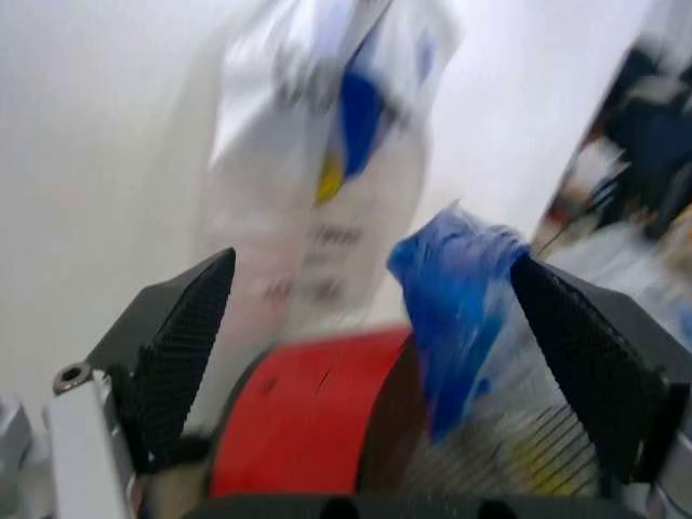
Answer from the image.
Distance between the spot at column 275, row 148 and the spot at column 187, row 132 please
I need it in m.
roughly 0.106 metres
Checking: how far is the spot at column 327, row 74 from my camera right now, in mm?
roughly 283 millimetres
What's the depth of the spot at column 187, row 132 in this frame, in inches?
roughly 12.8 inches
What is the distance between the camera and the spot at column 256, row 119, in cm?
roughly 26.9 centimetres
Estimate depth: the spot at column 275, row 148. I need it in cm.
roughly 27.7 centimetres
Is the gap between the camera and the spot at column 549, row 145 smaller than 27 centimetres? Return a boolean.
false
